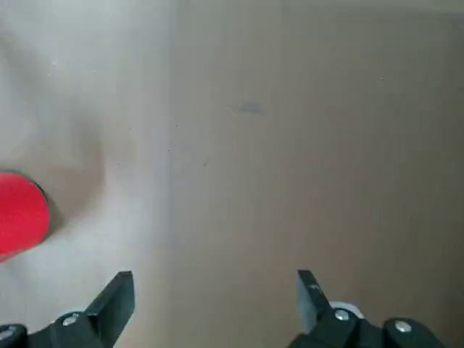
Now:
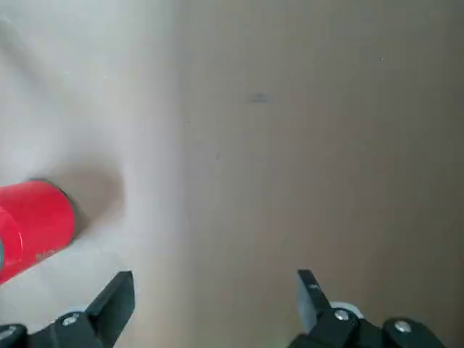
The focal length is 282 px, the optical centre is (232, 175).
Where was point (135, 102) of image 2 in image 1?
[121, 99]
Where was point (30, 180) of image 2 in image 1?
[4, 171]
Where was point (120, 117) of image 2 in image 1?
[105, 113]
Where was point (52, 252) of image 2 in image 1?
[23, 249]
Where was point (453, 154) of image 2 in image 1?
[442, 177]
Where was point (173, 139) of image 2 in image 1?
[159, 140]
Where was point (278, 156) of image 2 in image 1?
[266, 166]
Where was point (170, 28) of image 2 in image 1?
[163, 24]
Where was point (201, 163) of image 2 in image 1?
[187, 167]
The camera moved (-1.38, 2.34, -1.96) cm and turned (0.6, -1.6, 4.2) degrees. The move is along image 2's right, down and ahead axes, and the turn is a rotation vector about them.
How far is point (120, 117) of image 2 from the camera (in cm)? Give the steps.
Same point in image 1: (105, 113)
Lens distortion: small
Corrected for the turn = (105, 113) rotated by (-0.6, 1.6, -4.2) degrees = (111, 126)
Shift in x = 111 - 120 = -9 px, too small to triangulate
Depth ≈ 63.2 cm
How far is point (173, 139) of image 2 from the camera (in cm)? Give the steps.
Same point in image 1: (159, 140)
Lens distortion: small
Corrected for the turn = (159, 140) rotated by (-0.6, 1.6, -4.2) degrees = (165, 148)
Shift in y = 148 - 139 = 9 px, too small to triangulate
Depth ≈ 63.5 cm
